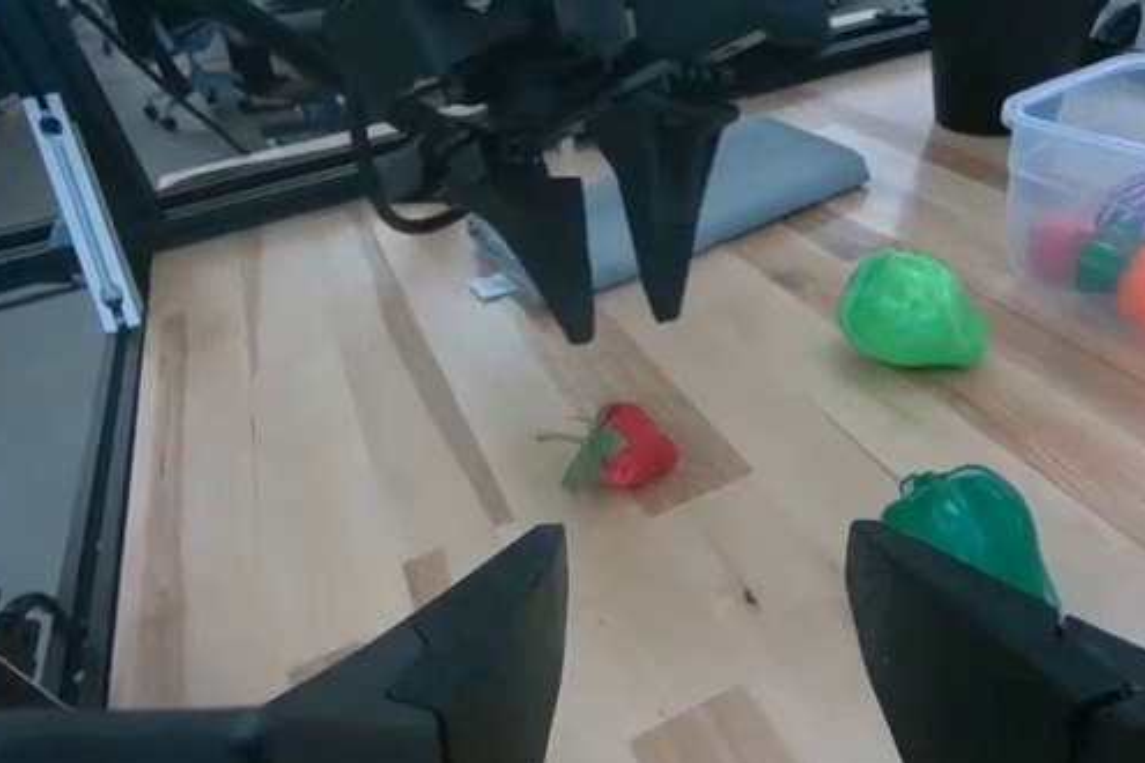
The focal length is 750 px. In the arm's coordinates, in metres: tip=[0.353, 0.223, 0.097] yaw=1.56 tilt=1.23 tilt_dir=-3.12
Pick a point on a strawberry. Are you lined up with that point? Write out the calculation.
Strawberry: at (628, 452)
Going straight down, the gripper lands: below the image
Offset right in the image ≈ -0.023 m
Offset up in the image ≈ 0.131 m
Image right, in the arm's axes = (cos(yaw), sin(yaw)) = (cos(1.56), sin(1.56)) = (0.011, 1.000)
Image up, in the arm's axes = (-sin(yaw), cos(yaw)) = (-1.000, 0.011)
Move = offset right * image right + offset up * image up = -0.023 * (0.011, 1.000) + 0.131 * (-1.000, 0.011) = (-0.131, -0.022) m
Target = tip + move = (0.353, 0.223) + (-0.131, -0.022) = (0.222, 0.201) m
Distance to move = sqrt((-0.131)^2 + (-0.022)^2) = 0.133 m
Lined up (within 0.02 m)? 0.133 >= 0.02, so no
